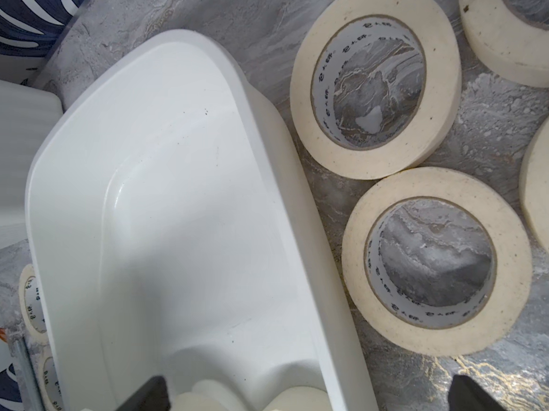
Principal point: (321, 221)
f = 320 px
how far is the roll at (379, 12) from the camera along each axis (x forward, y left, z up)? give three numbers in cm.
(20.4, -4.3, 12.2)
